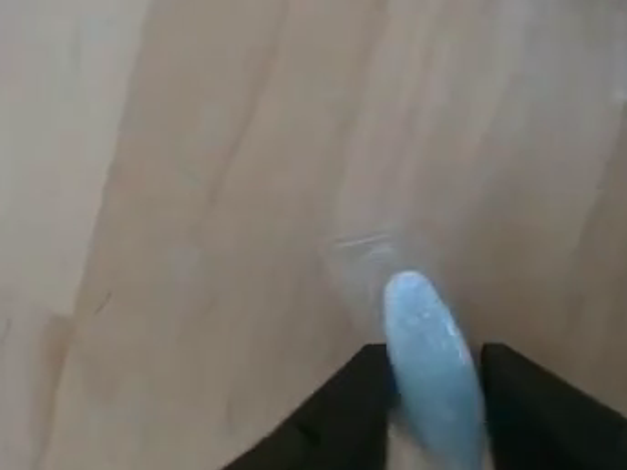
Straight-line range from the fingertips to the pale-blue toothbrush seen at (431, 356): 0.014 m.
